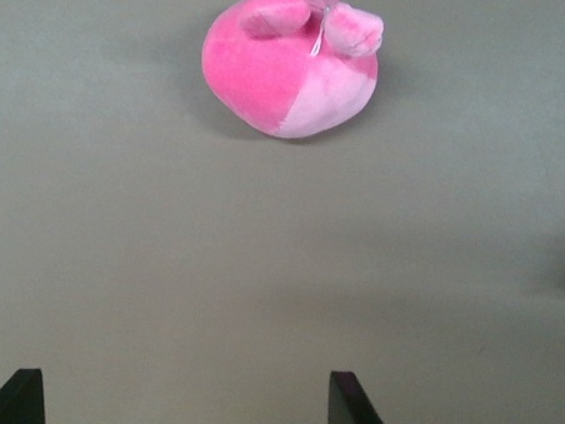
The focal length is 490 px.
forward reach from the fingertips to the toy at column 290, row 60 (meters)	0.291
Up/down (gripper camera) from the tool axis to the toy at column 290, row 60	up
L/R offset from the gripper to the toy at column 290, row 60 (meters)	right: 0.076
